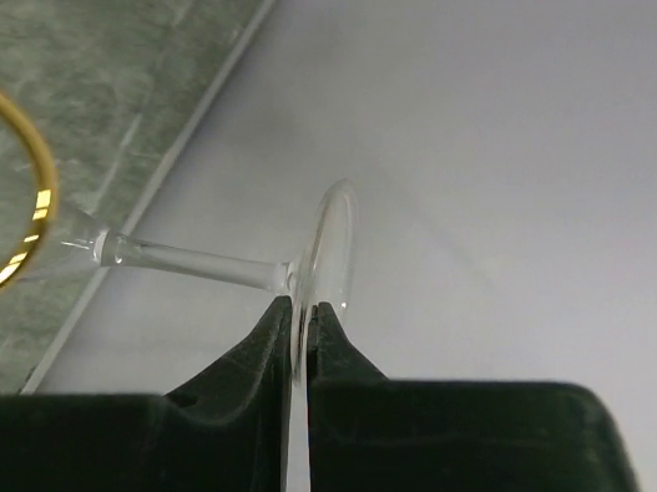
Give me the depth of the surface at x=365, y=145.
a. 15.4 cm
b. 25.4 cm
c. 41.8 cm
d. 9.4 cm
c
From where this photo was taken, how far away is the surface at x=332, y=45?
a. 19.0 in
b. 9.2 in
a
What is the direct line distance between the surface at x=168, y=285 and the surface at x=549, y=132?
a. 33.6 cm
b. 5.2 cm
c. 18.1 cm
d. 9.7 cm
a
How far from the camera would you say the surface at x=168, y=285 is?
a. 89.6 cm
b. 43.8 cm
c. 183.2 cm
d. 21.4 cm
b
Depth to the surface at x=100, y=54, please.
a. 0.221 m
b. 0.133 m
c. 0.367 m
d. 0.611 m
c
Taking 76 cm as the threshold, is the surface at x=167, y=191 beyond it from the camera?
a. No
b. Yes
a
